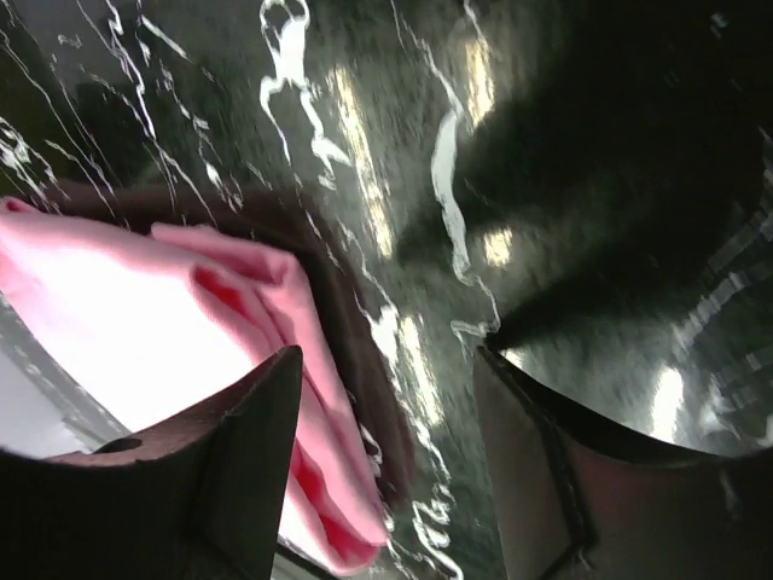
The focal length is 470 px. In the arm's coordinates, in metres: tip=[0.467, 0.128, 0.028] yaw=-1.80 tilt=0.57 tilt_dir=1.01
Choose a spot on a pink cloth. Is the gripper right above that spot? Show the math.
Pink cloth: at (157, 320)
Where the gripper would land: (414, 321)
Gap right in the image ≈ -0.113 m
Gap up in the image ≈ -0.030 m
Image right, in the arm's axes = (cos(yaw), sin(yaw)) = (cos(-1.80), sin(-1.80)) = (-0.227, -0.974)
Image up, in the arm's axes = (-sin(yaw), cos(yaw)) = (0.974, -0.227)
Move = gap right * image right + gap up * image up = -0.113 * (-0.227, -0.974) + (-0.030) * (0.974, -0.227) = (-0.004, 0.117) m
New position = tip + move = (0.467, 0.128) + (-0.004, 0.117) = (0.463, 0.245) m
Length of the move = sqrt((-0.004)^2 + 0.117^2) = 0.117 m
Lined up (within 0.02 m)? 0.117 >= 0.02, so no
